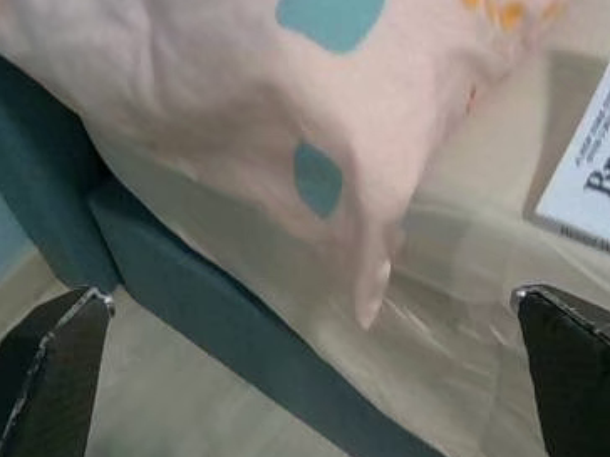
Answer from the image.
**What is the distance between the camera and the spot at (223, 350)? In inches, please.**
28.8 in

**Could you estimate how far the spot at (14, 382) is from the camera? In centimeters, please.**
7.6 cm

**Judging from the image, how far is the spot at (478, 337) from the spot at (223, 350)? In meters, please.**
0.395 m

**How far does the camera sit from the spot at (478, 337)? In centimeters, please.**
38.8 cm

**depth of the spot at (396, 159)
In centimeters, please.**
33.0 cm

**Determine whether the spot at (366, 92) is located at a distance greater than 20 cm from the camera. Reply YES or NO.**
YES

